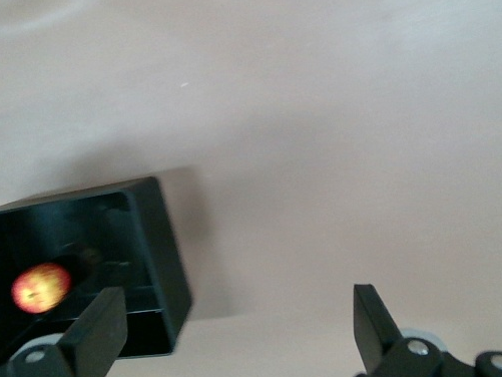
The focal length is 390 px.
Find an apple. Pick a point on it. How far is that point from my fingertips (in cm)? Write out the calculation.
Where the fingertips would meet: pixel (240, 293), depth ≈ 16.4 cm
Apple: pixel (41, 286), depth ≈ 53.1 cm
Forward = object depth − fingertip depth = 53.1 − 16.4 = 36.7 cm
Right of the fingertips ≈ -30.0 cm
Down from the fingertips ≈ 12.6 cm
Distance = √(forward² + right² + down²) = √(36.7² + (-30.0)² + 12.6²) = 49.0 cm
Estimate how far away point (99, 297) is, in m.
0.138
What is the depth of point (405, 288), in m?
0.551
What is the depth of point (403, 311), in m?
0.558
